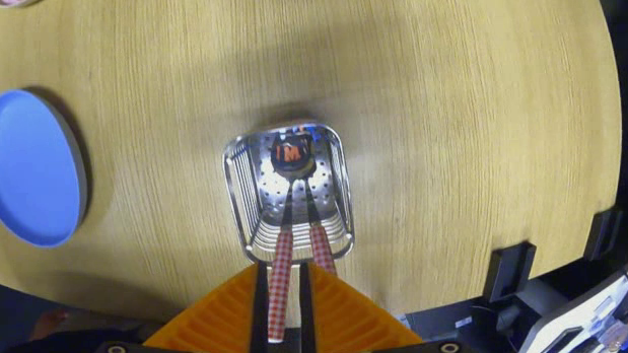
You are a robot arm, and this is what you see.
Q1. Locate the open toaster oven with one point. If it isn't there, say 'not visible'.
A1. not visible

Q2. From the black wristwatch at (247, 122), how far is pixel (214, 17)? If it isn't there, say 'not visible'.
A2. not visible

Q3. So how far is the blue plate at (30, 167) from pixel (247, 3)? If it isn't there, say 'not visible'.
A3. 332mm

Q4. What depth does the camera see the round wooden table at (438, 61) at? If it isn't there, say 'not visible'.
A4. 280mm

